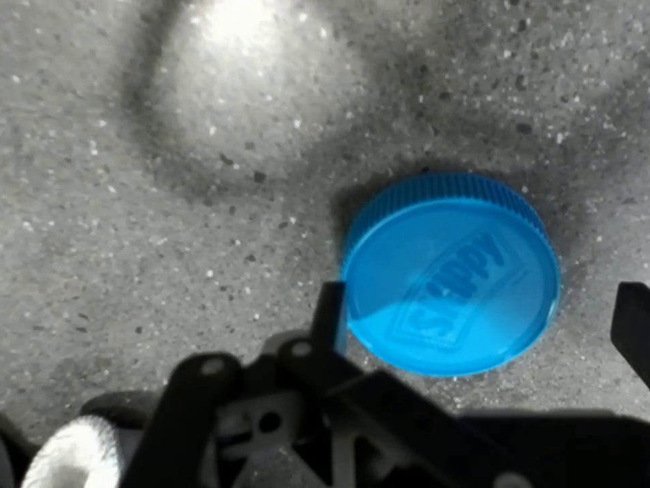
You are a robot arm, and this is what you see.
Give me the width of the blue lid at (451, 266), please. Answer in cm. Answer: ~6.8 cm
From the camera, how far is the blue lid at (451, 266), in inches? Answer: ~6.1 in
